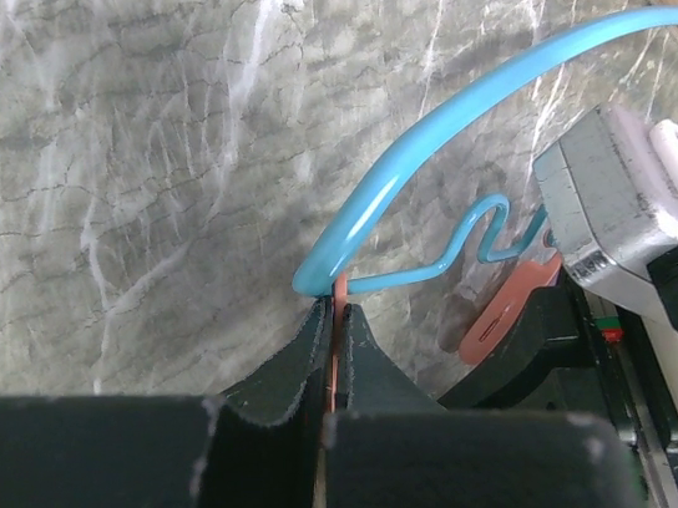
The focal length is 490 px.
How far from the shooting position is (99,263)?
5.63 inches

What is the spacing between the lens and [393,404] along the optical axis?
7.6 centimetres

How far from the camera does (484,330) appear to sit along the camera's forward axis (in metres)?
0.240

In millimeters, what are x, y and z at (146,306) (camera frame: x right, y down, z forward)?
(-60, 16, 154)

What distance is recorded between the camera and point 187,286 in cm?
15.9

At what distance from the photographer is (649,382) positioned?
0.126 meters

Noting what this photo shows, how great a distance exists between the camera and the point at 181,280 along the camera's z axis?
0.517 feet

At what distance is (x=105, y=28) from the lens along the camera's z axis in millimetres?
129

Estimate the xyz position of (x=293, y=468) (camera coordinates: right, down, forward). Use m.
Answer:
(-0.005, 0.023, 0.053)

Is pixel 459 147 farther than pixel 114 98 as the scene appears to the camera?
Yes

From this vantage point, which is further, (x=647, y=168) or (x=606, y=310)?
(x=606, y=310)

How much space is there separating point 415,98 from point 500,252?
92mm

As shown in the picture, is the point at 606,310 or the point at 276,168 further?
the point at 276,168

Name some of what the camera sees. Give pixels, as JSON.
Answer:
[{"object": "teal hanger", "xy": [463, 115]}]

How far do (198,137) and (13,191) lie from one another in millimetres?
50

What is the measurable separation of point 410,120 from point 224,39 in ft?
0.255

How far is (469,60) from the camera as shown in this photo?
199mm

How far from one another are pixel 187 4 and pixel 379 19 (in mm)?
67
